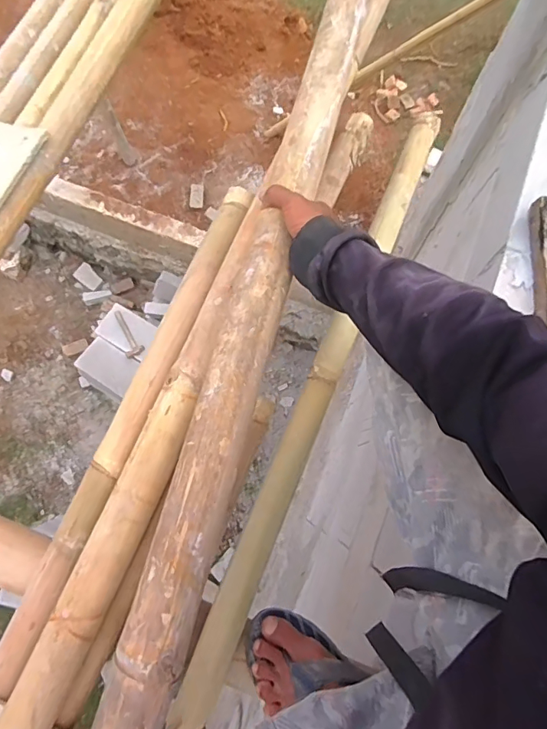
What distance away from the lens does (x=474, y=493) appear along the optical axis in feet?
1.387

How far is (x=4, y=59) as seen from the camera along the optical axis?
861 millimetres

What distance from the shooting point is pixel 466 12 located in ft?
6.575

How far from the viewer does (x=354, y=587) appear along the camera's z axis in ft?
2.956

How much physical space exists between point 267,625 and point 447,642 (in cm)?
25.2

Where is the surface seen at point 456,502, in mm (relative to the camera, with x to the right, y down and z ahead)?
(175, 133, 435)

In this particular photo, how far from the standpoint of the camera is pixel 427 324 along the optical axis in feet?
1.257

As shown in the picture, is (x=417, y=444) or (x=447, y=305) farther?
(x=417, y=444)

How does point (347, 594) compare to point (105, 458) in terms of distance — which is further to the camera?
point (347, 594)

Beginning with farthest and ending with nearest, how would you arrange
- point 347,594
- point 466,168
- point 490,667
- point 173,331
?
point 466,168 → point 347,594 → point 173,331 → point 490,667

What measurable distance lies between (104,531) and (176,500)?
131mm

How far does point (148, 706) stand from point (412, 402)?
366 mm

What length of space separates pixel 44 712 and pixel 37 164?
0.757m

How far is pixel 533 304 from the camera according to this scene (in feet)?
2.588

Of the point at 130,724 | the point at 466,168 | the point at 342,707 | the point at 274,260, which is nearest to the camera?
the point at 342,707

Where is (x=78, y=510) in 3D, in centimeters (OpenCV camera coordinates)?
(-25.1, 18.8, 57.0)

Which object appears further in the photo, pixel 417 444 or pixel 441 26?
pixel 441 26

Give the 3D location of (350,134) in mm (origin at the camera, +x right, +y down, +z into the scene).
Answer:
(120, -360, 726)

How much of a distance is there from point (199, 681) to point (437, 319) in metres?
0.491

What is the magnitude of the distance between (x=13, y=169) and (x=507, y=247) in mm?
838

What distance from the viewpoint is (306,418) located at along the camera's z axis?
0.629 meters

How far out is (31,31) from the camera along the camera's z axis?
87.9cm

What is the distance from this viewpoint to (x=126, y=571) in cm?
51.4
